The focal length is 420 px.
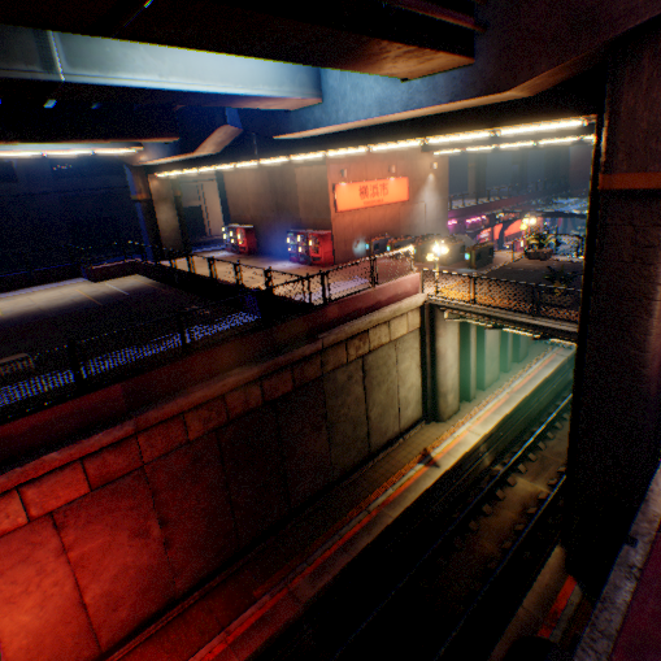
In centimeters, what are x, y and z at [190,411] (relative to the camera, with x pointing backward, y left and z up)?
(-1183, 378, -215)

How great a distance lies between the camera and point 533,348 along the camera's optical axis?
25767mm

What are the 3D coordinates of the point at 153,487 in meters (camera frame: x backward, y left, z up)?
(-11.71, 4.63, -4.11)

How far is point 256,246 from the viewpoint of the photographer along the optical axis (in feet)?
102

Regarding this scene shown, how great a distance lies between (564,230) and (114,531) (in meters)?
65.8

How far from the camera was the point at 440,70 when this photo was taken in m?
9.84

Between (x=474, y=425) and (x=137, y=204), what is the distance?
1076 inches

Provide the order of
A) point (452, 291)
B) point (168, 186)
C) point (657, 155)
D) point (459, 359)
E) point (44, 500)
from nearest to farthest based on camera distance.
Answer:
1. point (657, 155)
2. point (44, 500)
3. point (452, 291)
4. point (459, 359)
5. point (168, 186)

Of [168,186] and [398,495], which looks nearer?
[398,495]

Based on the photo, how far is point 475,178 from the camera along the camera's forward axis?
57.6m

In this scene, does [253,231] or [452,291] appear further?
[253,231]

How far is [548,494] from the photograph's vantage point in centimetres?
1663

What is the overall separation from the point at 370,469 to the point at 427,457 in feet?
8.04

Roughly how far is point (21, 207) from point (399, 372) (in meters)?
35.6

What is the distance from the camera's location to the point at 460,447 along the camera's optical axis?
18.0m

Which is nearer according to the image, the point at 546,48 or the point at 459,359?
the point at 546,48

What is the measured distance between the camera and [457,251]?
74.4ft

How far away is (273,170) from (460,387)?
17924mm

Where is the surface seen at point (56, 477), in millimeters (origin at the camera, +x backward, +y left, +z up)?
(-10063, 6116, -3248)

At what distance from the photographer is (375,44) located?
7397mm

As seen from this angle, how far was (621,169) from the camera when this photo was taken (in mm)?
8002

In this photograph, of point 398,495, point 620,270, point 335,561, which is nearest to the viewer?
point 620,270

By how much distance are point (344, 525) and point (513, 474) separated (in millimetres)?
7872
